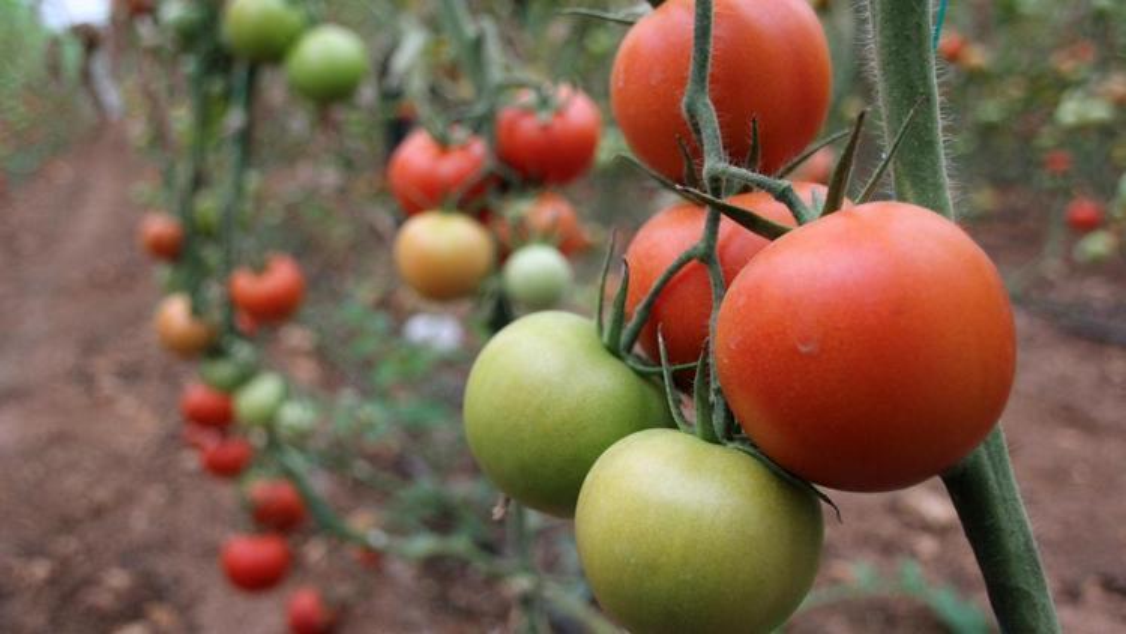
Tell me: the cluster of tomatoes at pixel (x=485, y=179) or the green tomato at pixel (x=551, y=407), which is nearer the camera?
The green tomato

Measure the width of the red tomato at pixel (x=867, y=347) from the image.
71 mm

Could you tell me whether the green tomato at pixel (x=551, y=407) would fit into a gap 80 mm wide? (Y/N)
Y

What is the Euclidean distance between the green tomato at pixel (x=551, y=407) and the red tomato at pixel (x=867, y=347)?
103 mm

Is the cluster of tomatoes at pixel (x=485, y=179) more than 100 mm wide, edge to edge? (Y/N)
Y

